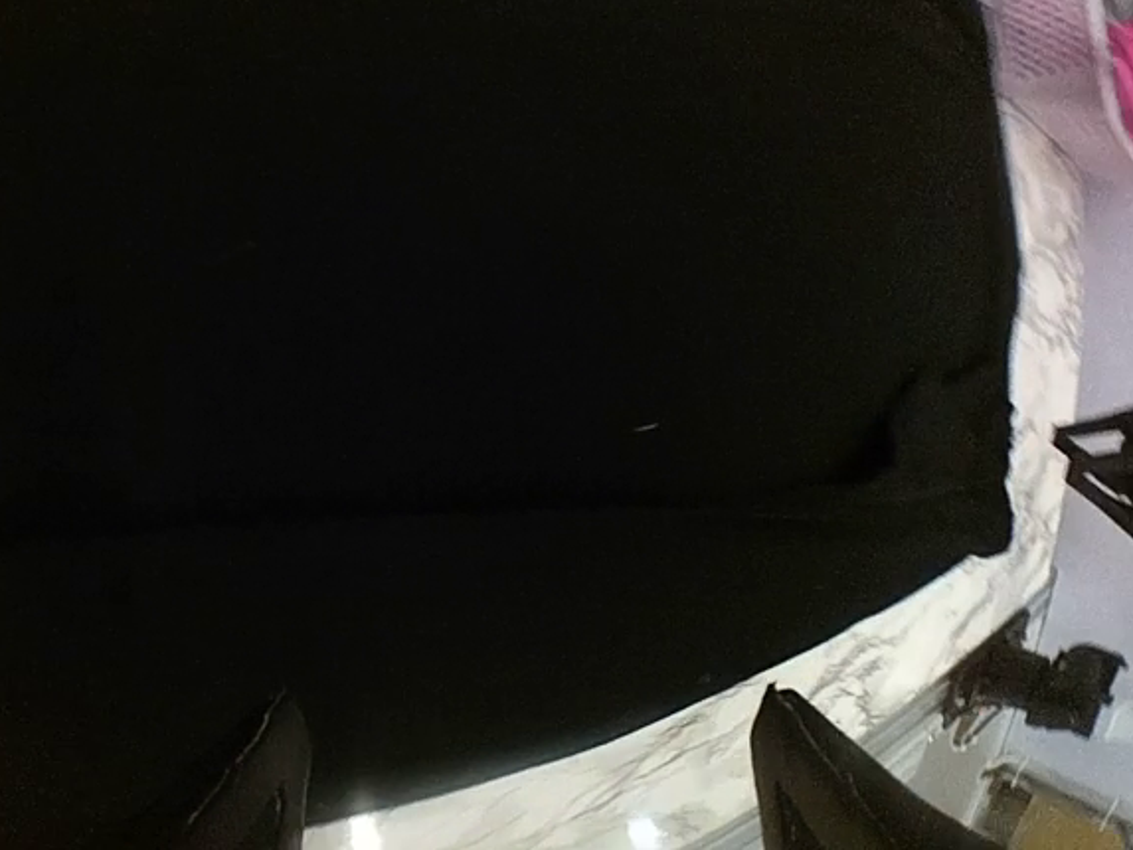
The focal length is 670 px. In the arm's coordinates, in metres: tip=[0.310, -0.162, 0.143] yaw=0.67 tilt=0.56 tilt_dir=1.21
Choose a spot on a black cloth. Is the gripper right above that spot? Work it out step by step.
Black cloth: at (453, 321)
Going straight down, the gripper lands at: (336, 503)
Error right in the image ≈ 0.044 m
Error up in the image ≈ 0.056 m
Image right, in the arm's axes = (cos(yaw), sin(yaw)) = (cos(0.67), sin(0.67)) = (0.784, 0.621)
Image up, in the arm's axes = (-sin(yaw), cos(yaw)) = (-0.621, 0.784)
Move = error right × image right + error up × image up = 0.044 × (0.784, 0.621) + 0.056 × (-0.621, 0.784) = (0.000, 0.071) m
New position = tip + move = (0.310, -0.162) + (0.000, 0.071) = (0.310, -0.091) m
Length of the move = √(0.000² + 0.071²) = 0.071 m
Lined up (within 0.02 m)? 0.071 ≥ 0.02, so no
